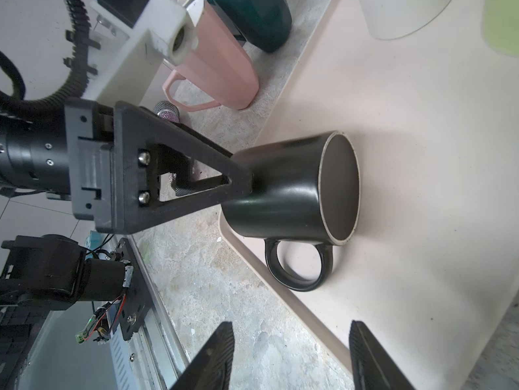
If the image is given a quarter turn counterclockwise, would the pink mug at column 217, row 67 end up above or below the handle at column 295, row 283?
Answer: below
Starting above the pink mug at column 217, row 67, does the gripper need to move right in the image to reach the handle at column 295, row 283?
Answer: yes
